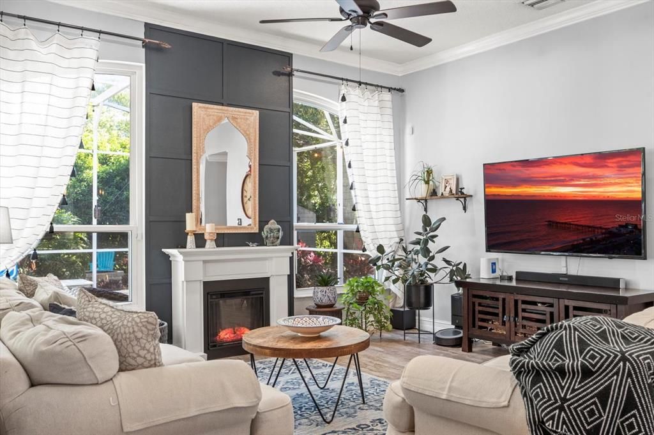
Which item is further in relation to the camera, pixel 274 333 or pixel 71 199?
pixel 71 199

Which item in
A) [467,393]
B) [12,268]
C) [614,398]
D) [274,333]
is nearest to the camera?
[614,398]

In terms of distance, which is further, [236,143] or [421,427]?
[236,143]

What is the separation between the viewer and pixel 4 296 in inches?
98.6

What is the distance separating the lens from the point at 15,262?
13.0 feet

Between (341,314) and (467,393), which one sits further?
(341,314)

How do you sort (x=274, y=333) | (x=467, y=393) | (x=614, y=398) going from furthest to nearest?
1. (x=274, y=333)
2. (x=467, y=393)
3. (x=614, y=398)

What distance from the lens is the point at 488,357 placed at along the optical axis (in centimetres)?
475

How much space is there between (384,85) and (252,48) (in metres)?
1.73

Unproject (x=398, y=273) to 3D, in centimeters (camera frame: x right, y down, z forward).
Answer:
(80, 62, 609)

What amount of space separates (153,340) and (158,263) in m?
2.71

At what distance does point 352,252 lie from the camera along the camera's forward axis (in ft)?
20.3

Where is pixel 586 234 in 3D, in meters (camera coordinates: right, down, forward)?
(2.17, 0.14, 4.57)

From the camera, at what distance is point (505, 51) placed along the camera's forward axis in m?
5.33

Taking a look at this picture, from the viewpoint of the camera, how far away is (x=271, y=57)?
5.41 metres

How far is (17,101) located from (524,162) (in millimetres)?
4229

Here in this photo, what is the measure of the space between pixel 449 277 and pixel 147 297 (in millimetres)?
2956

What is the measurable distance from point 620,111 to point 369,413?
3168mm

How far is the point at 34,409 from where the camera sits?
176 centimetres

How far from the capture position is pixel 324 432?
304 cm

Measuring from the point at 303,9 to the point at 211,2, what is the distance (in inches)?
30.4

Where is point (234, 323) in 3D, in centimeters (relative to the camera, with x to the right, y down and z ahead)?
(-84, 96, 496)

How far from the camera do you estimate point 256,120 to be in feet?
17.2
